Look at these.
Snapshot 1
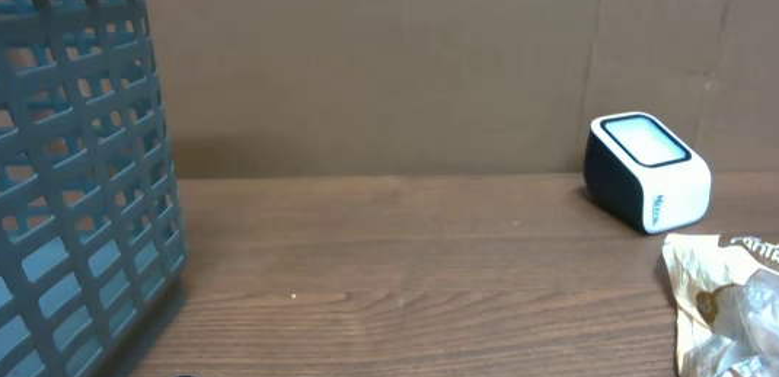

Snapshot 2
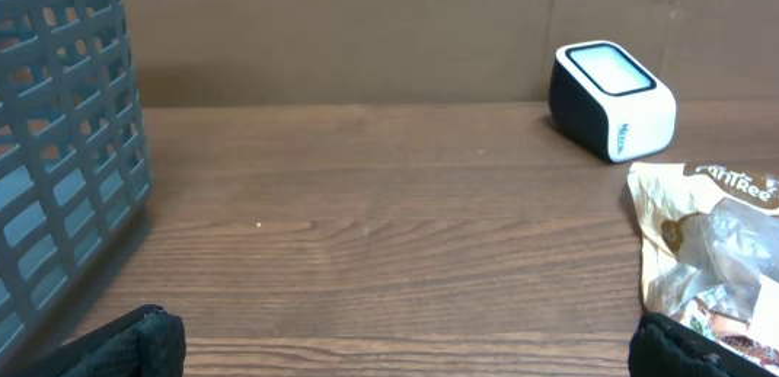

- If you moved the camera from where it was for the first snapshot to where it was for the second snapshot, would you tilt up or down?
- Down.
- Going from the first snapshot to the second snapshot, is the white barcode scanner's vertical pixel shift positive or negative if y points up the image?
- Positive.
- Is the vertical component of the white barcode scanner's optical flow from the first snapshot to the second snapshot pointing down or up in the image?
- Up.
